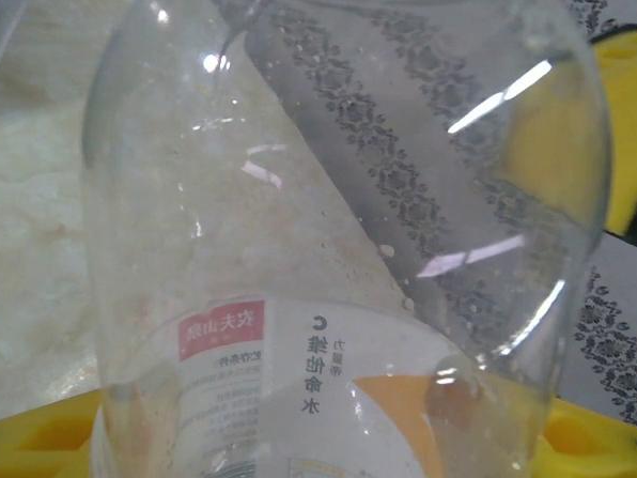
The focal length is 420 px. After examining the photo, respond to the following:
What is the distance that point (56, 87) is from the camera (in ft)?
1.214

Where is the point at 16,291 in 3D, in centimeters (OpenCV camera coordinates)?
(-21.3, 3.7, 28.6)

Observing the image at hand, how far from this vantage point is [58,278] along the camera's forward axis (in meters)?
0.309

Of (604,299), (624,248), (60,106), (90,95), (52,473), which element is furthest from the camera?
(604,299)

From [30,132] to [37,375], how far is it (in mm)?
197

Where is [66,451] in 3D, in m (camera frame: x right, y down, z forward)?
(-0.037, 0.031, 0.060)

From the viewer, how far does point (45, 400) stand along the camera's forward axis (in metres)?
0.273

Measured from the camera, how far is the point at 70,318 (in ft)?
0.998

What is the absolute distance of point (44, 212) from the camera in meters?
0.320

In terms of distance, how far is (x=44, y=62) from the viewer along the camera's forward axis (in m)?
0.371

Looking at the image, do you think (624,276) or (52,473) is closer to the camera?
(52,473)

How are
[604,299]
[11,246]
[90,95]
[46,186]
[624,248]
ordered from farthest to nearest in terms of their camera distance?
1. [604,299]
2. [624,248]
3. [90,95]
4. [46,186]
5. [11,246]

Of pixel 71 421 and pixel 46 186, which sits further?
pixel 46 186

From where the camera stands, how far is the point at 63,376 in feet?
0.939

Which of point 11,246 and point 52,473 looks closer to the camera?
point 52,473

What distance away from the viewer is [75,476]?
0.055m

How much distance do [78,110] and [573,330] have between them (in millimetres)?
680

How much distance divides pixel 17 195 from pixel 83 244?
0.059 meters

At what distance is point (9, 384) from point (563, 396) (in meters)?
0.715

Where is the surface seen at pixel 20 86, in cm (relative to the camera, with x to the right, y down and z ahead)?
(-25.3, -13.0, 34.6)

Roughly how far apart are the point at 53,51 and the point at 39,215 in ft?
0.567

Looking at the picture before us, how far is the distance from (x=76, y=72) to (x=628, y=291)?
69.5 cm

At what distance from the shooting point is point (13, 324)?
27.7 cm
